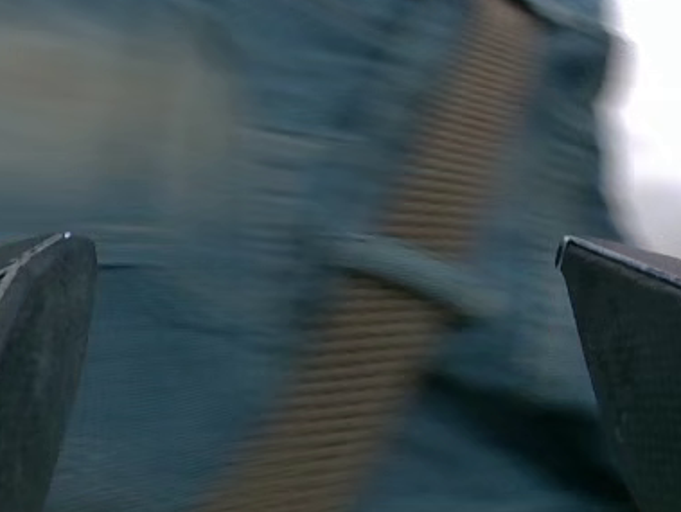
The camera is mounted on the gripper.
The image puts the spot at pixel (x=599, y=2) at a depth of 41.8 cm.
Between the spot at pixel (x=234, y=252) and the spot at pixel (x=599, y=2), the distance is 30.9 cm.
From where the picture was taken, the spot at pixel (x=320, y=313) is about 20.6 cm away.
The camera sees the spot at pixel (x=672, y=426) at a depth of 7.8 cm.
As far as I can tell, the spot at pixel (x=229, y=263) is 21.1 cm from the camera.
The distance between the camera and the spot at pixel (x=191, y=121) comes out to 24.0 cm.
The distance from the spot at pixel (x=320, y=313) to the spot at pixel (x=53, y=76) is 12.2 cm.
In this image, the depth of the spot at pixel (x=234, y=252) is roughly 21.5 cm.
